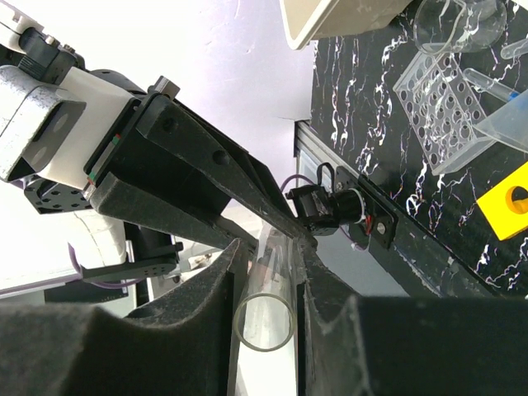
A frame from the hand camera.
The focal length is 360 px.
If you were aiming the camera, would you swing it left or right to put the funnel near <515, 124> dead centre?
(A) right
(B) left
(A)
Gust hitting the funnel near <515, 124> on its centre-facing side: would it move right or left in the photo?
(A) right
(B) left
(A)
